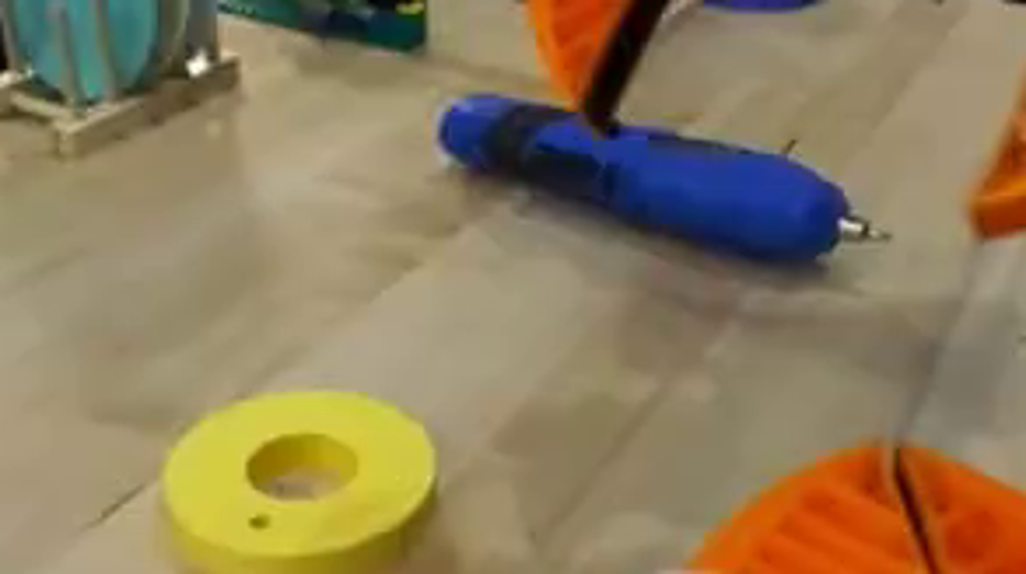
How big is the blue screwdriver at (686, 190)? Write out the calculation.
True span ≈ 21.4 cm
Edge pixels: (434, 134), (858, 228)
Span in pixels = √((858 − 434)² + (228 − 134)²) = 434 px
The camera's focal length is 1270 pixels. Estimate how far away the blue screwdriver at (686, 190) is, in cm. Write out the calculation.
Distance from the camera = focal length × true span ÷ span in pixels = 1270 × 21.4 ÷ 434 = 62.6 cm
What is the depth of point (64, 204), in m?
0.600
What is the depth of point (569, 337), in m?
0.528
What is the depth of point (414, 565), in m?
0.412
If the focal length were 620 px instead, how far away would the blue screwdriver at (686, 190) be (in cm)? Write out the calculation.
Distance from the camera = focal length × true span ÷ span in pixels = 620 × 21.4 ÷ 434 = 30.6 cm
